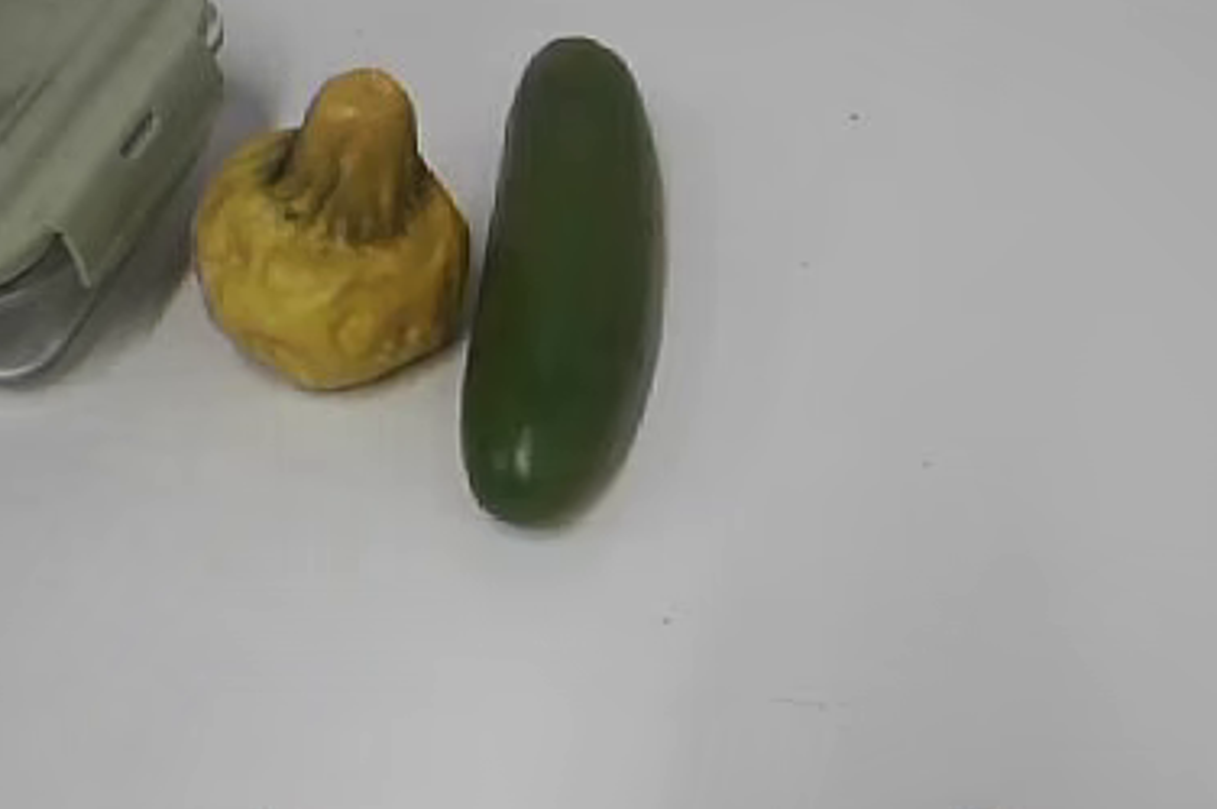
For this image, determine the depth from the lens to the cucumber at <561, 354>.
Around 40.4cm

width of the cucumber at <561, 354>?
Around 5.0cm

